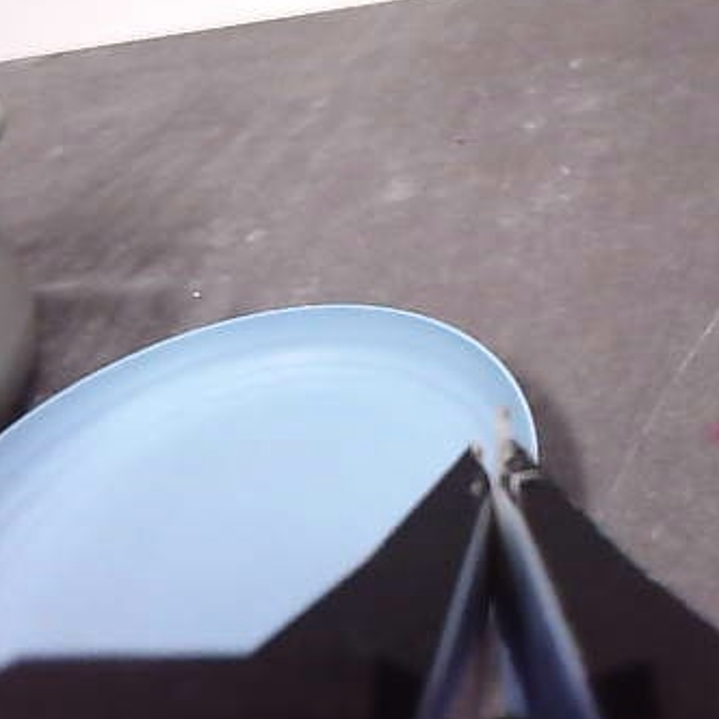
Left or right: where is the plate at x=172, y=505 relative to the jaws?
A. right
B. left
B
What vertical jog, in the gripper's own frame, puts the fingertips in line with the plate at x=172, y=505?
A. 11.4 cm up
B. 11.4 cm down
B
